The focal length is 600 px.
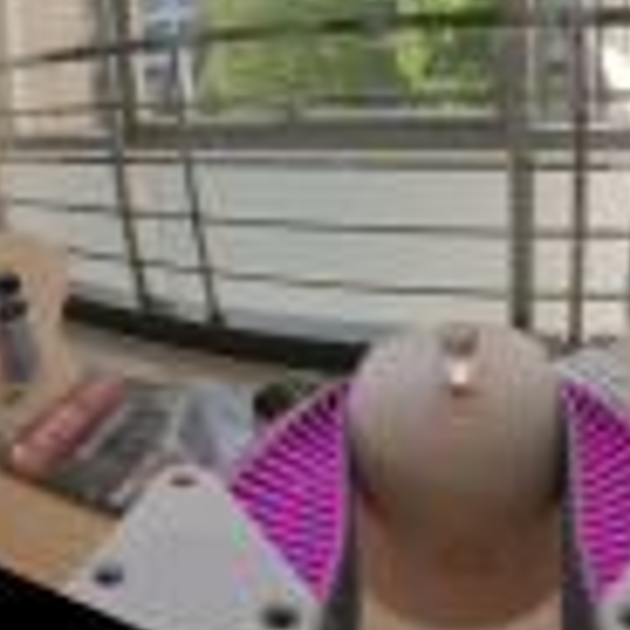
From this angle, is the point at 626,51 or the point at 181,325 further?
the point at 181,325

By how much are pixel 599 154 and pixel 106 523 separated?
1.588m

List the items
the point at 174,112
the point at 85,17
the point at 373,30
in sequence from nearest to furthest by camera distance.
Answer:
1. the point at 373,30
2. the point at 174,112
3. the point at 85,17

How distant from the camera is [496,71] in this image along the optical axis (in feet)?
5.108

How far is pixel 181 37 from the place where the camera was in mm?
1894

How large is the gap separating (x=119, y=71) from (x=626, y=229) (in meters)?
1.913

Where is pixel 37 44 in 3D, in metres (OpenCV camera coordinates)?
(-1.379, -1.136, 2.399)

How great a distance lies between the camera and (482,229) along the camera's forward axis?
5.766 feet

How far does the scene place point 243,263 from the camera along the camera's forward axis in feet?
7.249

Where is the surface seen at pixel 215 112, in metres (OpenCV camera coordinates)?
(-0.370, -0.687, 2.022)

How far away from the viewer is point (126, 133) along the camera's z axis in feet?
7.374

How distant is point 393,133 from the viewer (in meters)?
1.793

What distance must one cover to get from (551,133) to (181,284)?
61.20 inches

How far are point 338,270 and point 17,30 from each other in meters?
1.988

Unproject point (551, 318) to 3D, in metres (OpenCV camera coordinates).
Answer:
(0.741, 0.030, 1.814)

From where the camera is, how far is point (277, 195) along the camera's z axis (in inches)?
79.95

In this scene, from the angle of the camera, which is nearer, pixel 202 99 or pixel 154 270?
pixel 202 99

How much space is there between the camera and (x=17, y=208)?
9.041 feet

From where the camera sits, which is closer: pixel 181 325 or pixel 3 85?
pixel 181 325

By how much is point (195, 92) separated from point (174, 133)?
0.652 feet

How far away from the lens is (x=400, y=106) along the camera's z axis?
1748mm

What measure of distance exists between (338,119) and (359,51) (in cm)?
23.6

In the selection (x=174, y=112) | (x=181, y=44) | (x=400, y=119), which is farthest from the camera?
(x=174, y=112)
